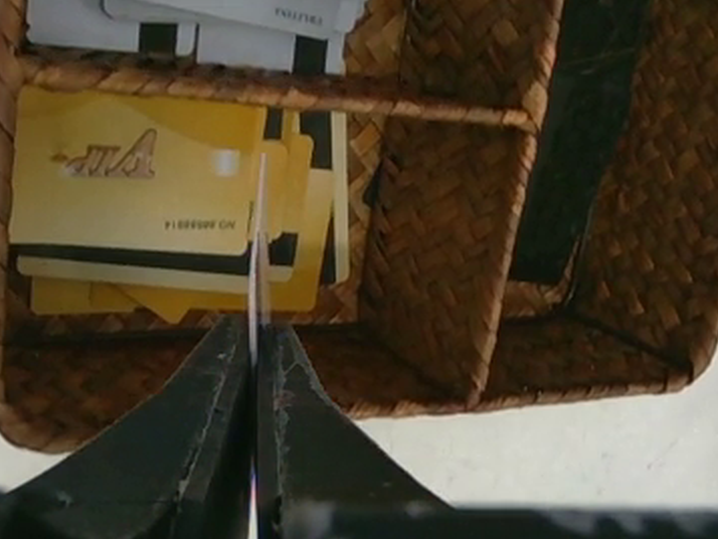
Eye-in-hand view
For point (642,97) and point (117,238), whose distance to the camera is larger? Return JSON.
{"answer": "point (642,97)"}

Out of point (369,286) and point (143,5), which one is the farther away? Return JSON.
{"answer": "point (369,286)"}

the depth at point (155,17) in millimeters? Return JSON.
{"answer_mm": 264}

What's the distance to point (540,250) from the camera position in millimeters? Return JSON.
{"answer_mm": 373}

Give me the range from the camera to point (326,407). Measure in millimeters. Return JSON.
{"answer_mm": 103}

